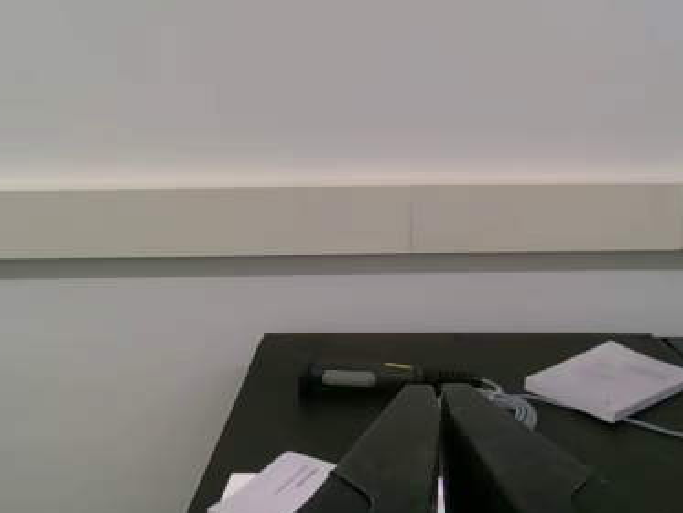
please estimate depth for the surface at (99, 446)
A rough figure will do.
1.3 m

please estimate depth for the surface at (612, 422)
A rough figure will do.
0.9 m

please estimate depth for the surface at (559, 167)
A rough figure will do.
1.2 m

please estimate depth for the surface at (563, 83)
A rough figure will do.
1.2 m

